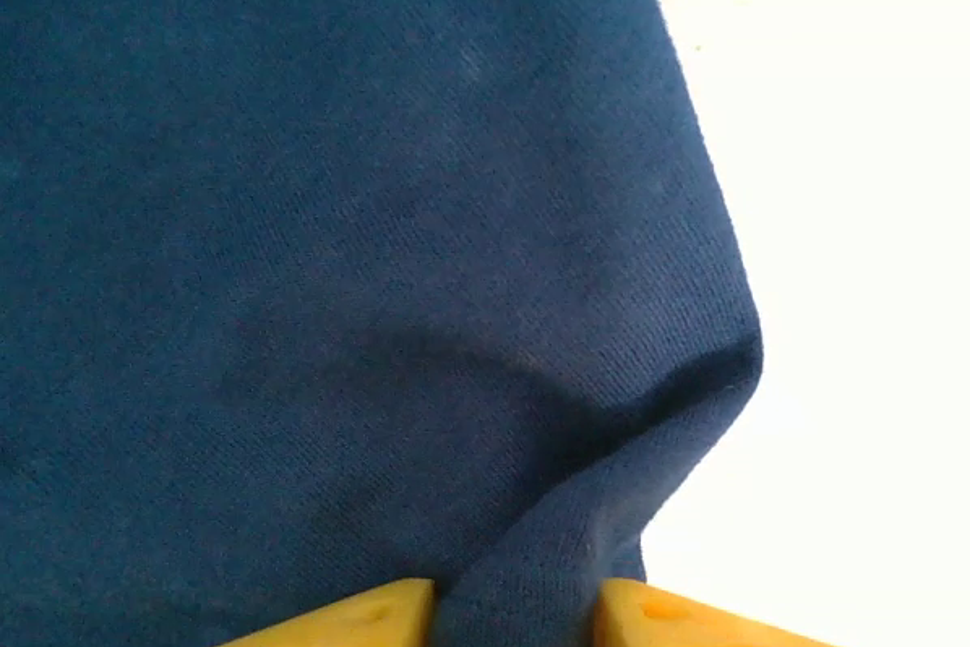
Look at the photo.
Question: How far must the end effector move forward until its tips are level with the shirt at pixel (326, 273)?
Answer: For the fingertips to be even with the shirt at pixel (326, 273), the arm must advance 0.013 metres.

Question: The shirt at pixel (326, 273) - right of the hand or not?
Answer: Nope

